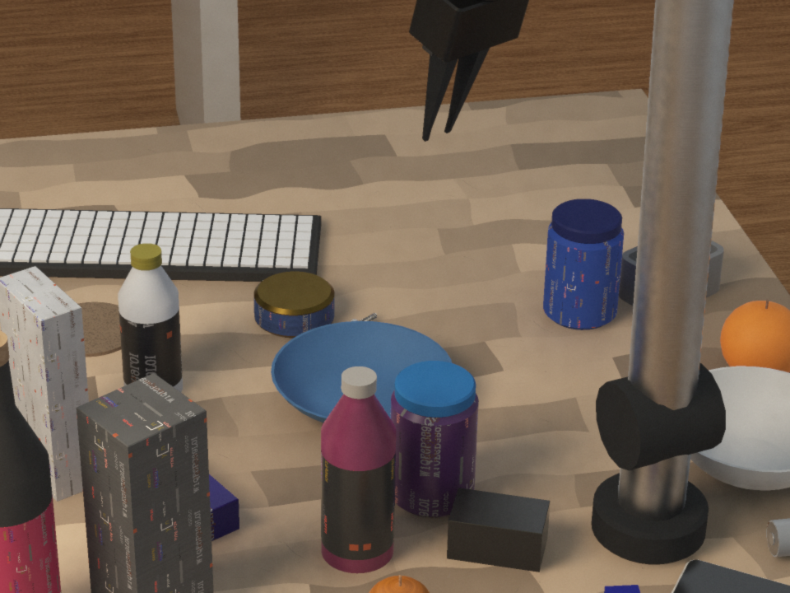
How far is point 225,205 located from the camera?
2.336 meters

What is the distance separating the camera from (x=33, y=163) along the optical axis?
7.926ft

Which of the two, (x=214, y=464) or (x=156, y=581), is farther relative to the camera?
(x=214, y=464)

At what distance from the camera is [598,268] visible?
6.805ft

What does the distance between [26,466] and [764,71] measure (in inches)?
135.31

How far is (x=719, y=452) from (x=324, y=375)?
401 mm

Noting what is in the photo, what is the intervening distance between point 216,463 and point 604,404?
387mm

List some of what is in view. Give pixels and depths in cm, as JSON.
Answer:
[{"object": "jar", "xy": [583, 263], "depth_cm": 207.0}]

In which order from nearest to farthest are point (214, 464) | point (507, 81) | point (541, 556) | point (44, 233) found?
1. point (541, 556)
2. point (214, 464)
3. point (44, 233)
4. point (507, 81)

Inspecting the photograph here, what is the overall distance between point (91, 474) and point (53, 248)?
2.065ft

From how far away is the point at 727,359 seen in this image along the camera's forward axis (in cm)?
203.0

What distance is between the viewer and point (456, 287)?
2189 millimetres

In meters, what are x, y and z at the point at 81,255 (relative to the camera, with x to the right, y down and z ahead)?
(-0.343, -0.045, 2.199)

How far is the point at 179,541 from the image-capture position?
1.649 metres

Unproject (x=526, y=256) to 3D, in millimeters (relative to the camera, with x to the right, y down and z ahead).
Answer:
(147, -45, 2247)

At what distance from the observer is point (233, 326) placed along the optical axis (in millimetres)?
2113

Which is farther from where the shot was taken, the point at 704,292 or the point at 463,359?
the point at 463,359

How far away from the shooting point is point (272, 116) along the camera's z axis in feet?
14.729
